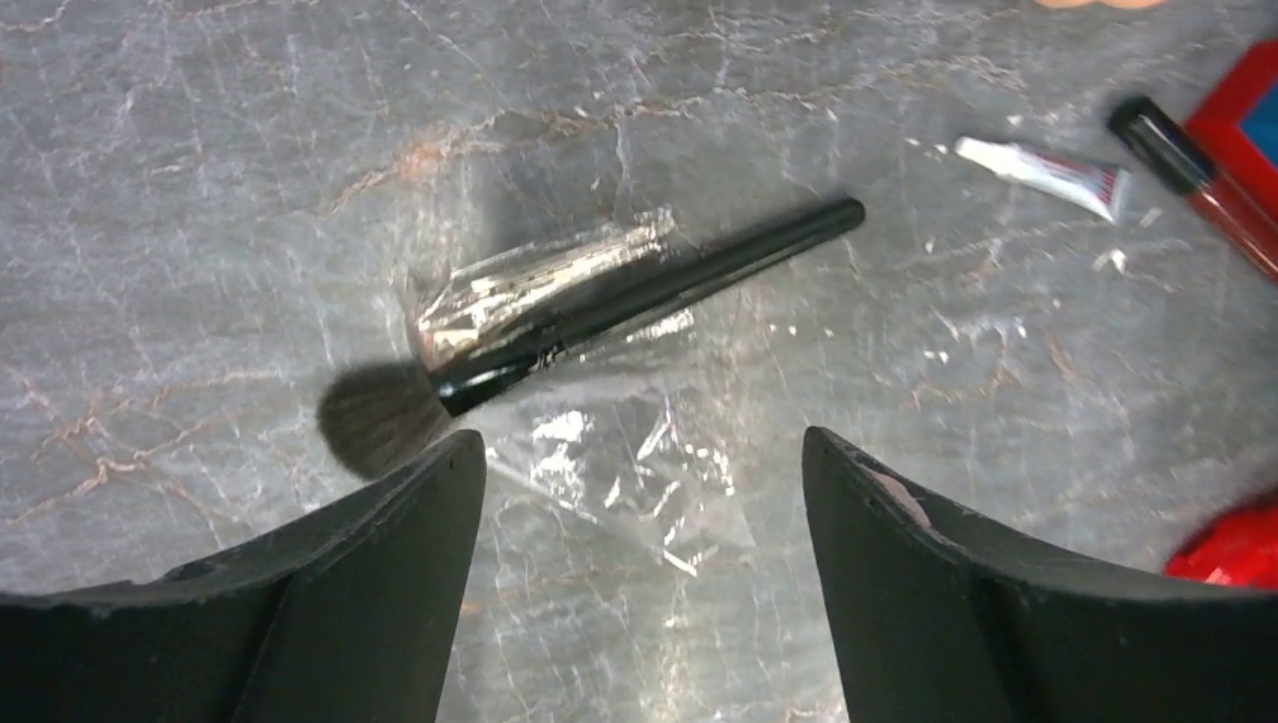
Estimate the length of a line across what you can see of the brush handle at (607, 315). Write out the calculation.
True span ≈ 15.0 cm
Opposite edges: (439, 395), (855, 200)
Span in the image = √((855 − 439)² + (395 − 200)²) = 459 px
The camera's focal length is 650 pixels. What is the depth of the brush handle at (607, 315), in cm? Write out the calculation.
Depth = focal length × true span / span in the image = 650 × 15.0 / 459 = 21.2 cm
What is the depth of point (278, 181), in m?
0.196
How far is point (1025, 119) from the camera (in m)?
0.216
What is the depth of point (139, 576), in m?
0.235
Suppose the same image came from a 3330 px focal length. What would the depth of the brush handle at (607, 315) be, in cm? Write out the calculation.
Depth = focal length × true span / span in the image = 3330 × 15.0 / 459 = 108.8 cm
